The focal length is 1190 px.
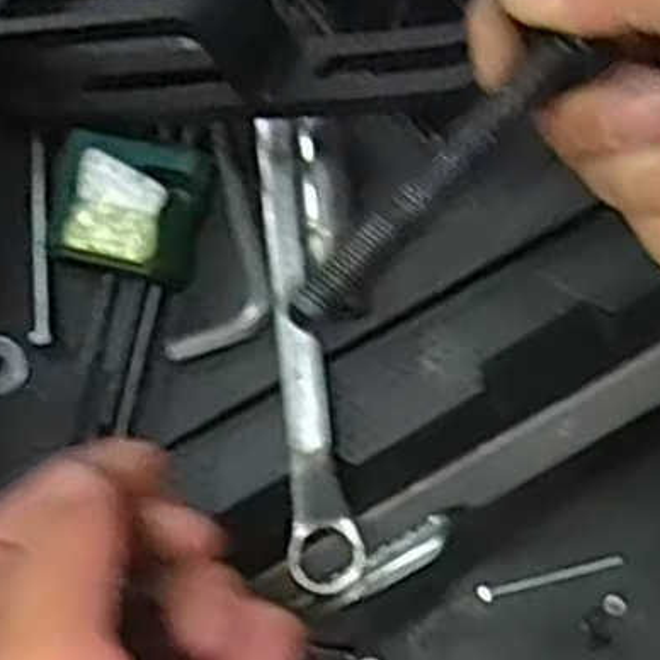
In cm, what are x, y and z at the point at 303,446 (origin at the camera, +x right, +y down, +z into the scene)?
(-0.9, 4.3, 44.1)

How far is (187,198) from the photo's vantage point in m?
0.45

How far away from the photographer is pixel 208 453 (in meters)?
0.46

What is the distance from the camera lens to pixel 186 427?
0.46m

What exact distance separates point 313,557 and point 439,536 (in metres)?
0.08

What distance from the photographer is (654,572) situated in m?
0.76

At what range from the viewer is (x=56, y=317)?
0.47 meters

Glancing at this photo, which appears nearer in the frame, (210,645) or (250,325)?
(210,645)

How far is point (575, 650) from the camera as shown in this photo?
750 millimetres

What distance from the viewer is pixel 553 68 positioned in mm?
240

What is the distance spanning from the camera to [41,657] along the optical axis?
0.24 m

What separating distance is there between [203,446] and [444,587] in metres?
0.35

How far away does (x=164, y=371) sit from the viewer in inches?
18.05

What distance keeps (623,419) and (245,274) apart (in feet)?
0.55

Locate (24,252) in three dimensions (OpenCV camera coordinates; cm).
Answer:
(-12.0, -3.0, 48.3)

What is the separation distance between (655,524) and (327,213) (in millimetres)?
415

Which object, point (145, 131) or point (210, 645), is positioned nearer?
point (210, 645)

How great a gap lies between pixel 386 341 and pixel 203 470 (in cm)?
8.6

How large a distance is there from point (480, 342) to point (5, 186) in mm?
200

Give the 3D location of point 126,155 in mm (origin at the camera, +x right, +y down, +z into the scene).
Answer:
(-74, -64, 446)
